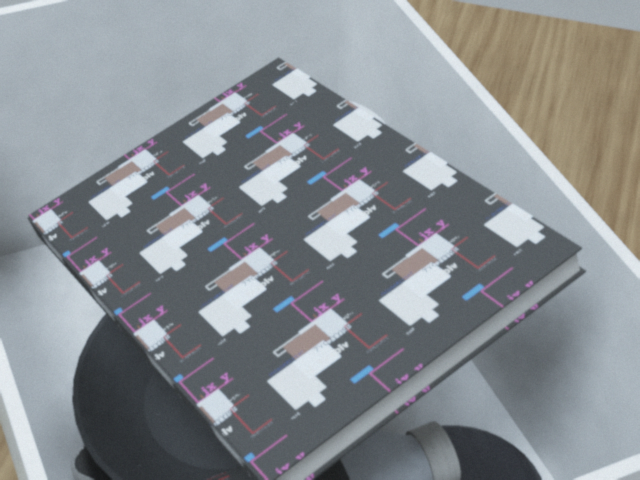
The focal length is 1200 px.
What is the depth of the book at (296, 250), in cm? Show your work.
True size ≈ 15.6 cm
Endpoints: (150, 362), (428, 151)
Apparent size = √((428 − 150)² + (362 − 151)²) = 349 px
Depth = focal length × true size ÷ apparent size = 1200 × 15.6 ÷ 349 = 53.6 cm
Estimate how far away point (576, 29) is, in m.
0.930
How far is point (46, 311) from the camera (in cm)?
70.4
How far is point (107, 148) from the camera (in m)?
0.716
